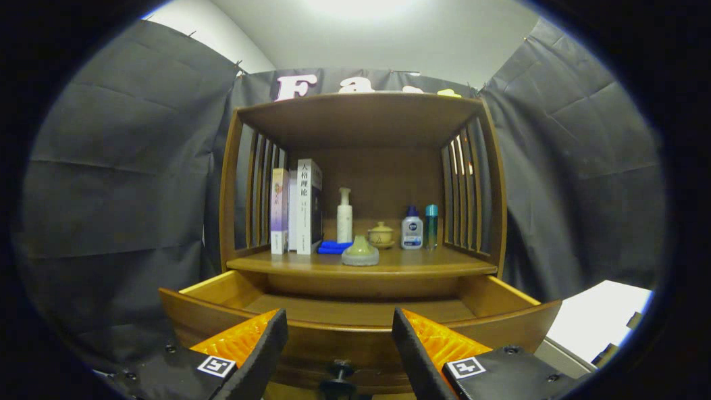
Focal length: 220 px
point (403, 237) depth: 0.604 metres.
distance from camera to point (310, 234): 0.527 metres.
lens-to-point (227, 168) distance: 0.399 metres.
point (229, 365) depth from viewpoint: 0.050 metres.
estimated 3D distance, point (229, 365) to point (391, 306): 0.441 metres.
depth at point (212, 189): 0.924 metres.
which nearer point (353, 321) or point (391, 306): Point (353, 321).
